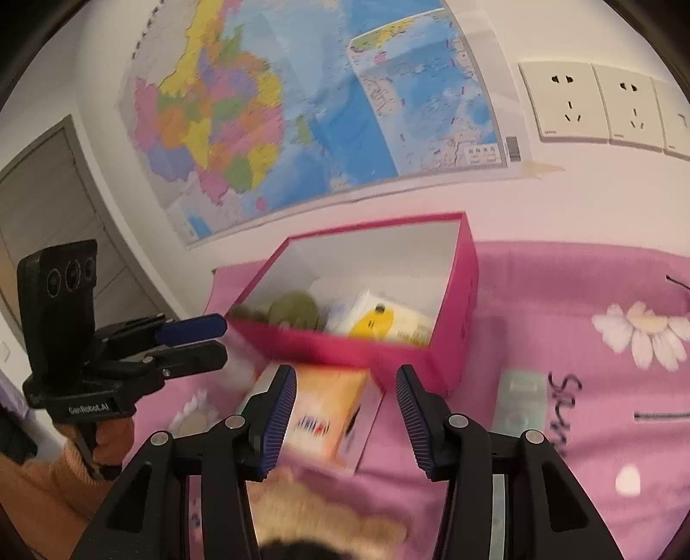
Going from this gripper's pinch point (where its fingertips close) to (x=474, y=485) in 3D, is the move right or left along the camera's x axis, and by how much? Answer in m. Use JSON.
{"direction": "right", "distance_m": 0.029}

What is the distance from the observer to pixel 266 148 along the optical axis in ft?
1.14

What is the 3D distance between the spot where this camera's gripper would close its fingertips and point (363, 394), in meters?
0.10

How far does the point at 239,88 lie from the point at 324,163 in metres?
0.20

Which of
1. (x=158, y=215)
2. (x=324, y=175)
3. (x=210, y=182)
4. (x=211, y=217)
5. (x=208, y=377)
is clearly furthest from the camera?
(x=158, y=215)

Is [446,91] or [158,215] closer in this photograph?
[446,91]

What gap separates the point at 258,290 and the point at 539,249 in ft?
1.24

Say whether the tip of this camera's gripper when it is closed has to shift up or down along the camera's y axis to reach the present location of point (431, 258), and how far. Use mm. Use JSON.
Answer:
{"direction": "up", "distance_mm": 91}

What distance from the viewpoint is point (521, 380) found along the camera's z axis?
198 millimetres

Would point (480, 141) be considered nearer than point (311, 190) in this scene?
Yes

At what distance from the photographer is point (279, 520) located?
0.455 ft

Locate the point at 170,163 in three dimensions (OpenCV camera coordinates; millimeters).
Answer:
(-444, -350, 489)

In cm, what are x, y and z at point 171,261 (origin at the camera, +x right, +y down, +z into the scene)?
(-75.0, -17.3, 94.7)

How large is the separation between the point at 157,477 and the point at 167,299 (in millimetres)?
1587

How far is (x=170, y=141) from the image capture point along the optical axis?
433 millimetres

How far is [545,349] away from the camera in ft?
0.68

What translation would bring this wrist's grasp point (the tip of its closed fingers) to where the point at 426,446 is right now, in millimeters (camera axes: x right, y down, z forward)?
(23, 7, -61)

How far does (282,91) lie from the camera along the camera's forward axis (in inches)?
10.46

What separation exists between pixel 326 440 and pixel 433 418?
5.22 inches

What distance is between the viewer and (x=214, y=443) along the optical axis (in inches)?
2.45

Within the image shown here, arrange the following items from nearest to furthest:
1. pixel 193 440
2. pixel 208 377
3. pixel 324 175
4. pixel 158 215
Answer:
pixel 193 440
pixel 324 175
pixel 208 377
pixel 158 215

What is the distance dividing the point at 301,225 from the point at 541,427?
43.5cm

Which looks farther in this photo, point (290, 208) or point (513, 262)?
point (290, 208)

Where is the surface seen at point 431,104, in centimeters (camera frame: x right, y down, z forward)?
(8.8, -20.7, 21.1)

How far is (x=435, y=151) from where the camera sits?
0.25 metres

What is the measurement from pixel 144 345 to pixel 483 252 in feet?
1.17

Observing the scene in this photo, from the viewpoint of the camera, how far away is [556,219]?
219 mm
